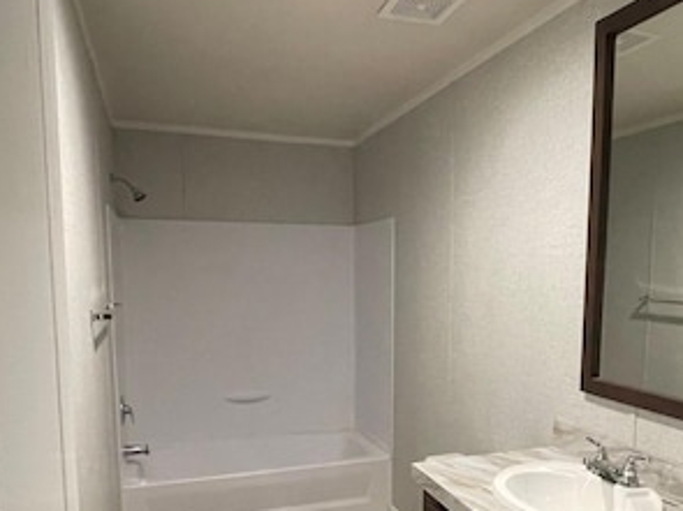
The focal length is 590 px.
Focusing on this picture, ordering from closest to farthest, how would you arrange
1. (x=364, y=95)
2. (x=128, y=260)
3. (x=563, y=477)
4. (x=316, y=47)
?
(x=563, y=477) < (x=316, y=47) < (x=364, y=95) < (x=128, y=260)

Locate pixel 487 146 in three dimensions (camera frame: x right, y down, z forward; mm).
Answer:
(597, -411, 2386)

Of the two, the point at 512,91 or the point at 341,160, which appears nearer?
the point at 512,91

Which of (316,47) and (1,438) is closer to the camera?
(1,438)

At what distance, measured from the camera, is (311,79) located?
2.83 meters

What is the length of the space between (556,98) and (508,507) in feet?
4.36

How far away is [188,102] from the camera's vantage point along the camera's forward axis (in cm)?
325

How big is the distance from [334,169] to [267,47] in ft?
5.09

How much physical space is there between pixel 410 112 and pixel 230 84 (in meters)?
0.88

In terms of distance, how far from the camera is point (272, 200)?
153 inches

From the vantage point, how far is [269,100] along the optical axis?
316 centimetres

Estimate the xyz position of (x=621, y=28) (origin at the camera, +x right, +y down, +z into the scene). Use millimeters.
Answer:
(806, -626, 1713)

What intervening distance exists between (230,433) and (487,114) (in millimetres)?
2574

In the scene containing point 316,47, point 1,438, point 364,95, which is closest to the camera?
point 1,438

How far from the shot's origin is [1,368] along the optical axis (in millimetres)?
483

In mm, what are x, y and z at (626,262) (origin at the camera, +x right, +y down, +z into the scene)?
(851, 29, 1685)

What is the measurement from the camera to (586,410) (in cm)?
176

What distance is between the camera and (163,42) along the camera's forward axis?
2.47 metres

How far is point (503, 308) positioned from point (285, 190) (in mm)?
2032

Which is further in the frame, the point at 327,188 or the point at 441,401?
the point at 327,188

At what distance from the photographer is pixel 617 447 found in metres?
1.63

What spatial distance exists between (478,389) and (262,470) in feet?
4.94

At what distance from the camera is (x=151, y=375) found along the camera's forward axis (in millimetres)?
3692
